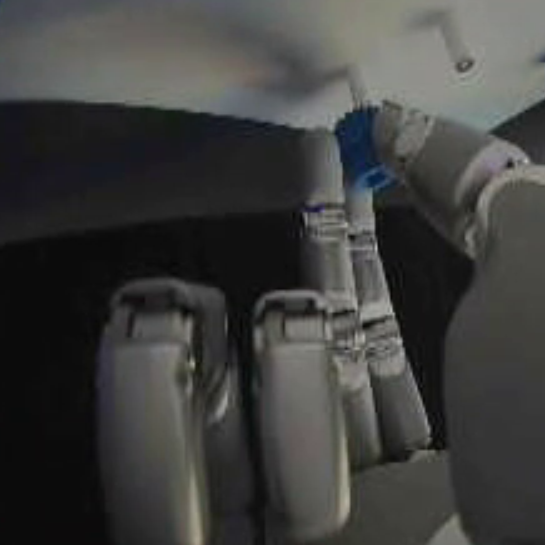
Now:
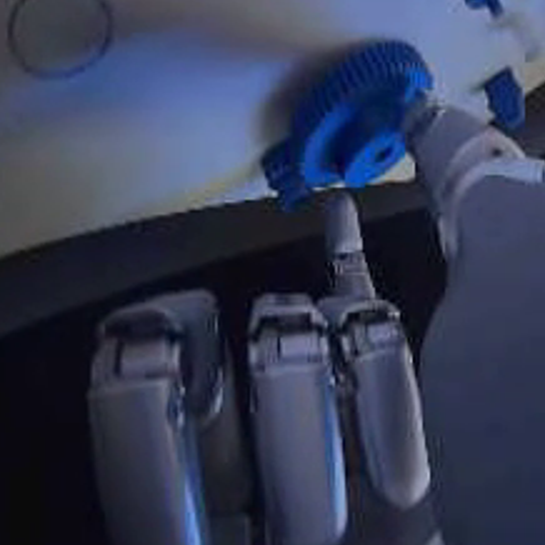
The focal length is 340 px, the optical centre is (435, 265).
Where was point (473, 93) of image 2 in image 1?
[534, 66]
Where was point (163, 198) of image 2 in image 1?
[207, 89]
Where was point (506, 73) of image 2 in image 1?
out of view
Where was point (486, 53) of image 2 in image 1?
out of view
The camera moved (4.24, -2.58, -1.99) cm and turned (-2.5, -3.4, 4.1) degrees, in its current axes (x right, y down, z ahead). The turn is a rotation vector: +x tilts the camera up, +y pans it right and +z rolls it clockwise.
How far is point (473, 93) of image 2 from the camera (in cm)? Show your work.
Match in image 1: (534, 66)
Lens distortion: too large to triangulate
Depth by eye ≈ 20.5 cm
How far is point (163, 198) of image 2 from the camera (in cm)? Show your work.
Match in image 1: (207, 89)
Lens distortion: too large to triangulate
Depth by eye ≈ 12.4 cm
